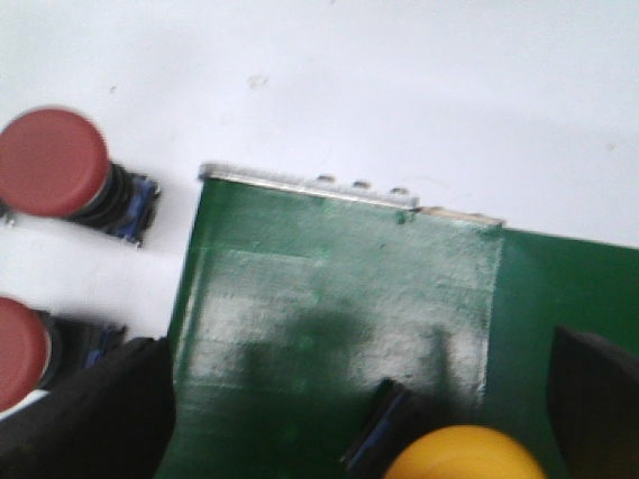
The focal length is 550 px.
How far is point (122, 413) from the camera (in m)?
0.091
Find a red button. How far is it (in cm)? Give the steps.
Pixel: (53, 152)
Edge pixels: (54, 109), (54, 215)
Size in the image = 215 − 109 = 106 px
True size ≈ 3.7 cm
Depth = focal length × true size ÷ size in the image = 550 × 3.7 ÷ 106 = 19.2 cm
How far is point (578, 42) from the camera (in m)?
0.290
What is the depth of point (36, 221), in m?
0.257
